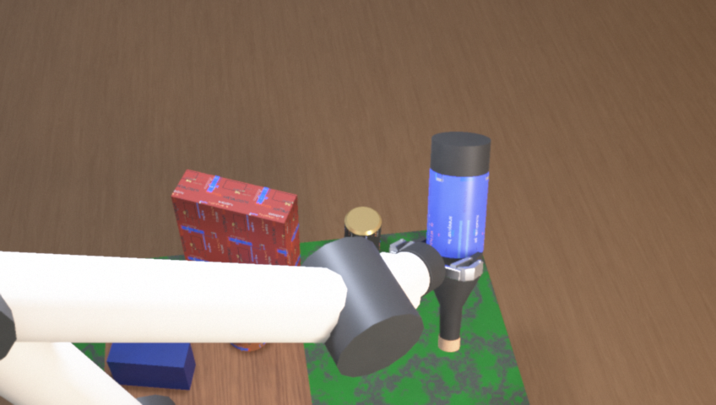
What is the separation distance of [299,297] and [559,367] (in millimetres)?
1454

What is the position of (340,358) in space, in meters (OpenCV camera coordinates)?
(-0.018, 0.165, 0.848)

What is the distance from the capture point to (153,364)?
1.271 m

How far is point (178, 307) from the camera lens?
2.522 feet

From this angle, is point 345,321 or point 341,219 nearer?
point 345,321

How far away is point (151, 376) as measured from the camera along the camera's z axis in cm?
130.0

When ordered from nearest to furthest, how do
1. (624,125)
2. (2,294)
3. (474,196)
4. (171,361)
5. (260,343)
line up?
1. (2,294)
2. (474,196)
3. (171,361)
4. (260,343)
5. (624,125)

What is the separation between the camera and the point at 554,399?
2.052m

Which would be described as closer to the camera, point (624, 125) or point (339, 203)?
point (339, 203)

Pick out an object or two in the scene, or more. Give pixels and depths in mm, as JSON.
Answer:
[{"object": "bottle", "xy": [457, 218], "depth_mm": 1023}, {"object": "box", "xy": [235, 222], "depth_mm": 1240}, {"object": "block", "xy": [152, 364], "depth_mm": 1270}]

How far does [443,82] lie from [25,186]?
1.440 meters

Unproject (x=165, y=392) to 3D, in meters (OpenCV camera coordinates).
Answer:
(-0.317, 0.314, 1.322)

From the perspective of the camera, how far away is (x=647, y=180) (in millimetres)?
2566

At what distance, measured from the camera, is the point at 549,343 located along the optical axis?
216.1cm

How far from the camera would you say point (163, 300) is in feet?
2.498

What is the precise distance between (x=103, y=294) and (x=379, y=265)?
0.301 meters

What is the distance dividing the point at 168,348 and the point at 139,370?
5.7cm

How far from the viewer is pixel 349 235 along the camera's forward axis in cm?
141.9
